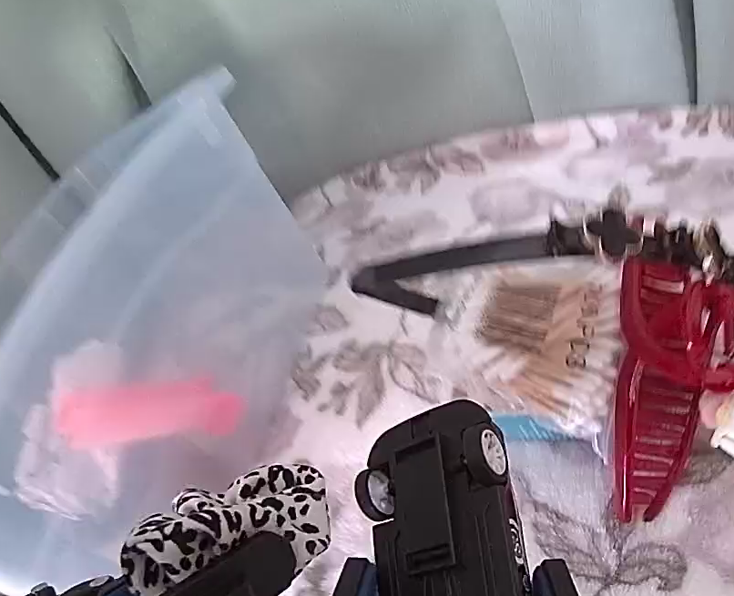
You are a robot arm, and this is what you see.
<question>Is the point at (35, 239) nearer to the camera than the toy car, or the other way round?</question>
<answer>the toy car</answer>
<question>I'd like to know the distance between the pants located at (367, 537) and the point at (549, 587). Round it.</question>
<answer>not visible</answer>
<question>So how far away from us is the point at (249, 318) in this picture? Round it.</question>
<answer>32 cm</answer>
